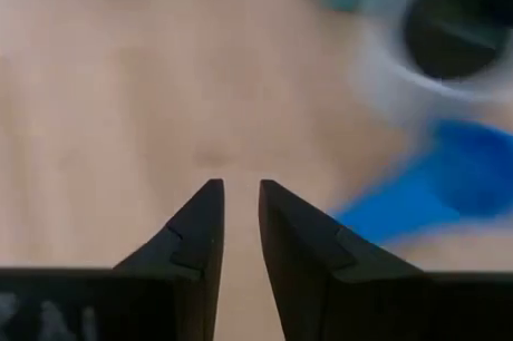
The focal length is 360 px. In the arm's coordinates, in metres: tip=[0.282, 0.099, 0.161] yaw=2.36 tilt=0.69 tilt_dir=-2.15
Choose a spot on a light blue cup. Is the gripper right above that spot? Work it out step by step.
Light blue cup: at (468, 179)
Where the gripper would land: (261, 230)
Error right in the image ≈ 0.133 m
Error up in the image ≈ 0.028 m
Image right, in the arm's axes = (cos(yaw), sin(yaw)) = (cos(2.36), sin(2.36)) = (-0.710, 0.704)
Image up, in the arm's axes = (-sin(yaw), cos(yaw)) = (-0.704, -0.710)
Move = error right · image right + error up · image up = 0.133 · (-0.710, 0.704) + 0.028 · (-0.704, -0.710) = (-0.114, 0.074) m
Goal = tip + move = (0.282, 0.099) + (-0.114, 0.074) = (0.168, 0.173) m
Length of the move = √((-0.114)² + 0.074²) = 0.136 m
Lined up (within 0.02 m)? 0.136 ≥ 0.02, so no
